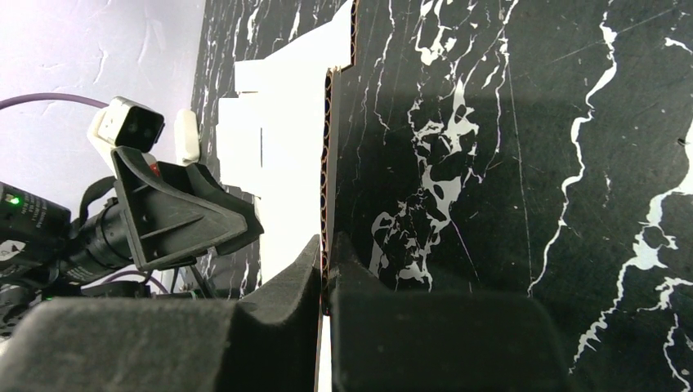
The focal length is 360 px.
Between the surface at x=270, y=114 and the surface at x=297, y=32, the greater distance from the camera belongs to the surface at x=297, y=32.
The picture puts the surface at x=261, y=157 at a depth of 25 centimetres.
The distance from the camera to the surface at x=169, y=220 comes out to 26 centimetres.
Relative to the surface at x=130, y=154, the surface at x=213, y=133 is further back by 25 centimetres.
